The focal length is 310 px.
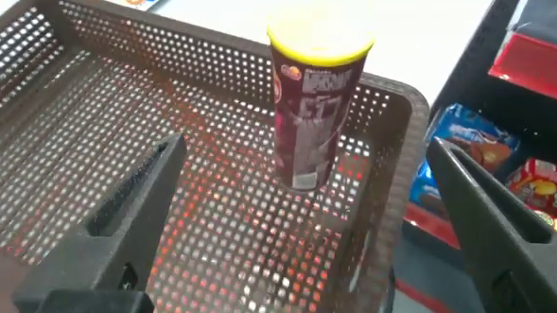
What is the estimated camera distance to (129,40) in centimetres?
43.2

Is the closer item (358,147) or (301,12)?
(301,12)

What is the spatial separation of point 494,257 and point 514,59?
290 mm

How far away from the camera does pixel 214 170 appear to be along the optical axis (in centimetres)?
37.3

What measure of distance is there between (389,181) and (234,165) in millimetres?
181

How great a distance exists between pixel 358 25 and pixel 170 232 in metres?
0.277

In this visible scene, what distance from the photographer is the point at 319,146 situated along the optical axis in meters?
0.260

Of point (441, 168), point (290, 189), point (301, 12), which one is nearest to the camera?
point (441, 168)

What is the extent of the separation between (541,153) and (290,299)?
610 mm

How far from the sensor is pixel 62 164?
38.3 cm

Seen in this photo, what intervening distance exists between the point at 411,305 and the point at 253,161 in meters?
0.921

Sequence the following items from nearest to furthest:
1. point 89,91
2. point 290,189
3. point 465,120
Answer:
point 290,189, point 89,91, point 465,120

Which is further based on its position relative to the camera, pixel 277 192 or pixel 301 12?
pixel 277 192

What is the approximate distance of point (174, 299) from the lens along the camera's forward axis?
11.95 inches

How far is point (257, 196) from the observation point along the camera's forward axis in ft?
1.163

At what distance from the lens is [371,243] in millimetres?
257

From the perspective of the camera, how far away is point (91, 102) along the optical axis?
430 mm

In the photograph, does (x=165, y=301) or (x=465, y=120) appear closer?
(x=165, y=301)

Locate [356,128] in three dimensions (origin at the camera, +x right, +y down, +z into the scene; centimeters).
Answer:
(9.7, -3.5, 38.2)

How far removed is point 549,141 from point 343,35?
64.1 centimetres

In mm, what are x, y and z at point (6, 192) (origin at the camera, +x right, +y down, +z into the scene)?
(-324, 43, 365)

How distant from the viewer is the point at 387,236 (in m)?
0.252

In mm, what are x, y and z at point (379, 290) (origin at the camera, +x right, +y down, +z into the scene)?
(78, 103, 232)
